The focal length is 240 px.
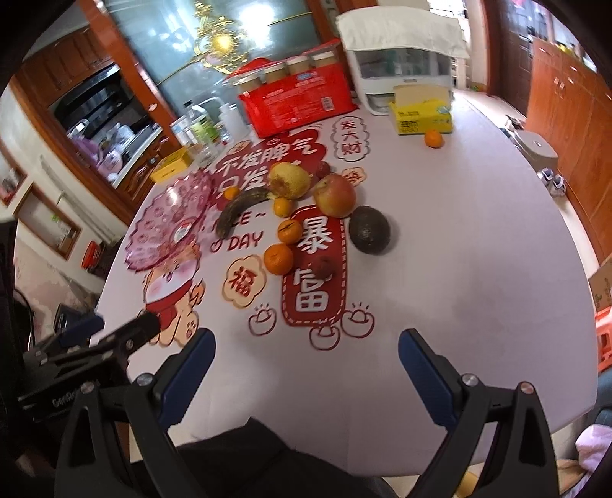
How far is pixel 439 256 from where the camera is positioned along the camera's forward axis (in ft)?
0.937

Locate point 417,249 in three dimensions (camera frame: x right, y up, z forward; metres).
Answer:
(0.155, 0.019, 0.302)

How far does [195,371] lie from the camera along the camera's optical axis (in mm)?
90

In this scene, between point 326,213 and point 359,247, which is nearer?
point 359,247

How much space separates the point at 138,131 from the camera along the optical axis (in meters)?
1.504

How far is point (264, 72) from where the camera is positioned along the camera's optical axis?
0.445 metres

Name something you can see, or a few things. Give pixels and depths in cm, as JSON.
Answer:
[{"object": "rough yellow fruit", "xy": [289, 180], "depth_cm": 37.2}, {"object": "overripe banana", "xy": [239, 209], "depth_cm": 44.0}, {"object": "avocado", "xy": [369, 230], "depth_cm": 28.5}, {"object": "apple", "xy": [335, 195], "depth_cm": 33.0}, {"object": "red packet", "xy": [298, 104], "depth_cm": 51.2}, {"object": "yellow tissue box", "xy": [421, 115], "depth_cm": 38.3}]

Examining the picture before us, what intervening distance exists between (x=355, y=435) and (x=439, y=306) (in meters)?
0.186

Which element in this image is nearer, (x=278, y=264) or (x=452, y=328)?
(x=452, y=328)

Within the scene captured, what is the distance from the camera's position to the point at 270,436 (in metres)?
0.232

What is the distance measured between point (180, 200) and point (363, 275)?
1.589ft

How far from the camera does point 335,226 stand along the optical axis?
1.194 ft

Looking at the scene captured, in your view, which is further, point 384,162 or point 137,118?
point 137,118

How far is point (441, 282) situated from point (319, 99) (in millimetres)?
536

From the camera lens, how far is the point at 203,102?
1.782 ft

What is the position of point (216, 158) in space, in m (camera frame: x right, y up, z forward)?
(-0.282, 0.328, 0.641)

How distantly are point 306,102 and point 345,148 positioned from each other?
0.651ft

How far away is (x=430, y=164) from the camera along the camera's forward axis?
1.217 feet
